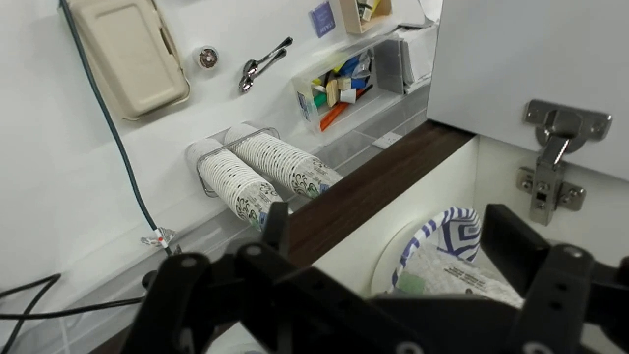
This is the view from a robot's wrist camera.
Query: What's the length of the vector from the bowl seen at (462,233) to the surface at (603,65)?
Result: 0.180 m
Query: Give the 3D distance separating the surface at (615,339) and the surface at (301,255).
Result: 0.192 m
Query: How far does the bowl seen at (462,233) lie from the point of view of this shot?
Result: 0.360 m
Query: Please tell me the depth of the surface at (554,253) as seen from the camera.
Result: 0.114 m
